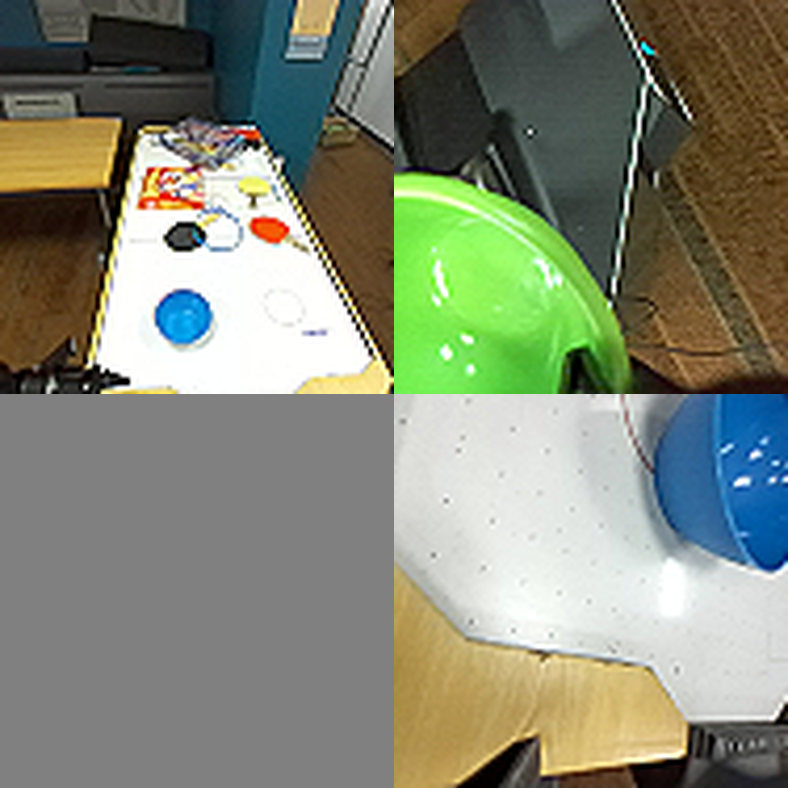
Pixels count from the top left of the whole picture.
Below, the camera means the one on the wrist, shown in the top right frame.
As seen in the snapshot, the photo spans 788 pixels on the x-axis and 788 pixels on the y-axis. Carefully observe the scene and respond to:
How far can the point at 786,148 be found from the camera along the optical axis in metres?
0.722

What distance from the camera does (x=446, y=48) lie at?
63.4 centimetres

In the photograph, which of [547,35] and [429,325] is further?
[547,35]

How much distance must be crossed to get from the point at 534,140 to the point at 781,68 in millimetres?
462

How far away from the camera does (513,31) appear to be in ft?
1.773

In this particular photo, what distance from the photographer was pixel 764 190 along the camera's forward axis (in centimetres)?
74.2

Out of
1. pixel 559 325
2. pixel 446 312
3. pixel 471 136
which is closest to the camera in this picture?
pixel 559 325

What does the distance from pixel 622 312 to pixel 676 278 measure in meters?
0.306

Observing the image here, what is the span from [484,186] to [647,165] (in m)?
0.223

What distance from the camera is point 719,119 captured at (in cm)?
74.3

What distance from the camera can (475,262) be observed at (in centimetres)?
16.1

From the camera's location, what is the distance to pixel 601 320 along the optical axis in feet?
0.411

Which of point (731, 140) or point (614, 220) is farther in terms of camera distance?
point (731, 140)

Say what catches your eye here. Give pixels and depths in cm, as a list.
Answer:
- wooden floor (777, 178): 73.3 cm
- green bowl (442, 295): 16.6 cm

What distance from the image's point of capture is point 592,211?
0.500 metres

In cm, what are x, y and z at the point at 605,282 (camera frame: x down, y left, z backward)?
(11.1, -1.8, -49.4)

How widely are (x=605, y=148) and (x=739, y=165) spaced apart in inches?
14.03

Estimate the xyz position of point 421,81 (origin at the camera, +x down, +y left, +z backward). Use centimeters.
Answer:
(-21.2, 31.0, -65.9)
